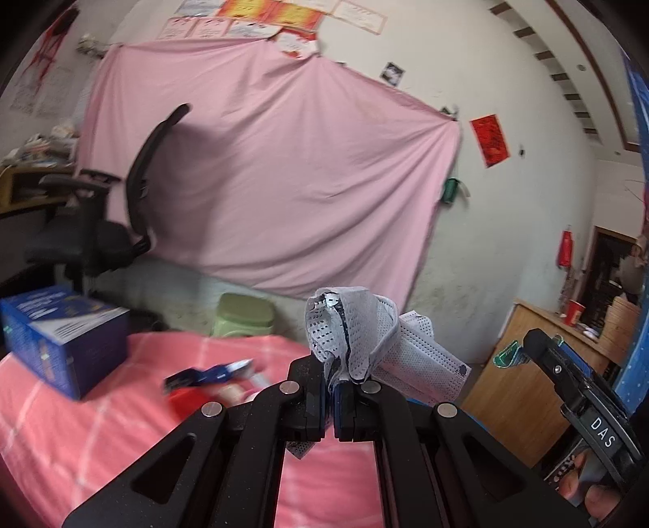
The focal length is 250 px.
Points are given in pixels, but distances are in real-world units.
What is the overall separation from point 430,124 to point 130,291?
1.75 metres

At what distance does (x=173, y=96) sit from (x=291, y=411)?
122.9cm

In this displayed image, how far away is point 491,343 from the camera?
1.74 meters

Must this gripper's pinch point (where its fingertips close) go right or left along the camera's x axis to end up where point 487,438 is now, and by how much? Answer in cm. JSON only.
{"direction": "right", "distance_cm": 4.6}

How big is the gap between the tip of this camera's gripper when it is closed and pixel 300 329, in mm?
1156

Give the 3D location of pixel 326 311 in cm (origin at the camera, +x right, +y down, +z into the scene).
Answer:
(0.0, 1.4, 9.2)

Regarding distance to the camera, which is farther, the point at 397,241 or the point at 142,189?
the point at 397,241

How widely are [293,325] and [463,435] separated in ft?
3.99

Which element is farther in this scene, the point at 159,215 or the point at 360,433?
the point at 159,215

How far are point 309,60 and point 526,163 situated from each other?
1.70 m

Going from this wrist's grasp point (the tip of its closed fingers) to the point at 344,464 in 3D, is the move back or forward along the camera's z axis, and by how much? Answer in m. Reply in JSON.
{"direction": "forward", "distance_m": 0.089}

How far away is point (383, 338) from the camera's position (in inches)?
4.07

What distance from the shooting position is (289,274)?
1105 millimetres

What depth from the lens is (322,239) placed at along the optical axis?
107.9 centimetres

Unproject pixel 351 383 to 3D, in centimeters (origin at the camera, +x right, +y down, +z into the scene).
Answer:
(0.9, 4.0, 8.5)

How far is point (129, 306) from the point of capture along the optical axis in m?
0.99

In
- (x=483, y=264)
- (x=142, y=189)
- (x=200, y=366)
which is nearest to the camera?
(x=200, y=366)

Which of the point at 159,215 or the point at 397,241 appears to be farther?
the point at 397,241

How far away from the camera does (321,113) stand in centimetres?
92.9

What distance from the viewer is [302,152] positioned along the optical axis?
0.97 m

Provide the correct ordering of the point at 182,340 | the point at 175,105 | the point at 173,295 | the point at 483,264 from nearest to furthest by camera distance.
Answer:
the point at 182,340, the point at 175,105, the point at 173,295, the point at 483,264

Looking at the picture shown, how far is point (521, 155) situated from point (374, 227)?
142.4cm

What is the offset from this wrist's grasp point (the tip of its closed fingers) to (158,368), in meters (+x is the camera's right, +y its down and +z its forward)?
(-0.232, 0.096, 0.140)

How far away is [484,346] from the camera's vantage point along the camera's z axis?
1.73m

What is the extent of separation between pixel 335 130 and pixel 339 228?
0.44 m

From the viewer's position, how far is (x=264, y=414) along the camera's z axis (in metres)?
0.07

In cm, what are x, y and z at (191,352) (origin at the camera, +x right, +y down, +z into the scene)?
(-20.7, 12.0, 33.0)
